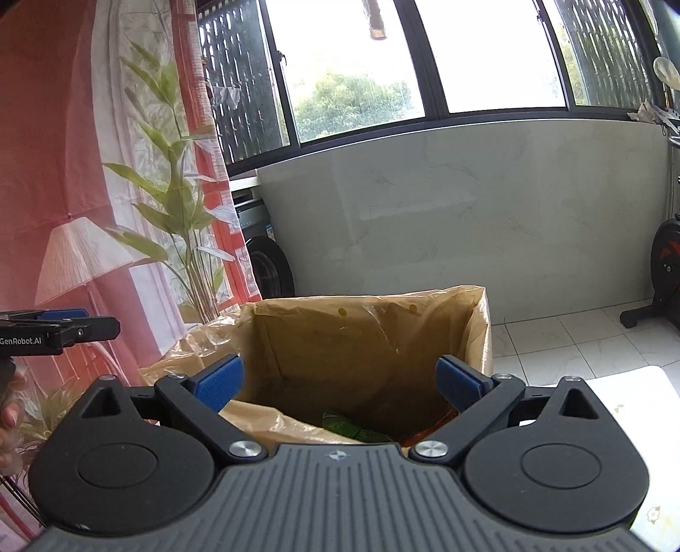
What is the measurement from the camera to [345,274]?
1.576 meters

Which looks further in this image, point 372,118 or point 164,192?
point 372,118

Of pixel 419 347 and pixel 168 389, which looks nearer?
pixel 168 389

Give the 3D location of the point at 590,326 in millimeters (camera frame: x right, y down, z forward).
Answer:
(1218, 219, 1166)

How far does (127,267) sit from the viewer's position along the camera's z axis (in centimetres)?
53.6

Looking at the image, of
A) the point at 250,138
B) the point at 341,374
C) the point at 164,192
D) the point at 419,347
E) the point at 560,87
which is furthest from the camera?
the point at 250,138

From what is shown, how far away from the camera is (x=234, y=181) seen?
1.308 m

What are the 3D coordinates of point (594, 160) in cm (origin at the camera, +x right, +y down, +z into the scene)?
(120.2, -56.6, 104.3)

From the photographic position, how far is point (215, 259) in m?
0.775

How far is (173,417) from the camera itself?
0.233ft

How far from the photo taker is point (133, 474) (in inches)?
1.63

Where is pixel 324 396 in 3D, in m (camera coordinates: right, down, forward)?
(-0.017, 0.147, 0.387)

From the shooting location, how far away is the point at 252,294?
903 mm

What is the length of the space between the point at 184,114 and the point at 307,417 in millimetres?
755

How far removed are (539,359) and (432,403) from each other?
1114 millimetres

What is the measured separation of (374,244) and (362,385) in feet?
3.851

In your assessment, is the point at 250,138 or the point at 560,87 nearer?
the point at 560,87

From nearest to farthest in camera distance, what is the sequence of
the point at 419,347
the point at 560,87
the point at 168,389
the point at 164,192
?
1. the point at 168,389
2. the point at 419,347
3. the point at 164,192
4. the point at 560,87

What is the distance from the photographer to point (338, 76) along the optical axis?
134.9cm

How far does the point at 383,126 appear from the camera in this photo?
1.385 meters

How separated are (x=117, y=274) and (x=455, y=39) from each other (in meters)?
1.666

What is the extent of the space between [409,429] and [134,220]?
24.70 inches

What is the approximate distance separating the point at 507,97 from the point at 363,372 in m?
1.521
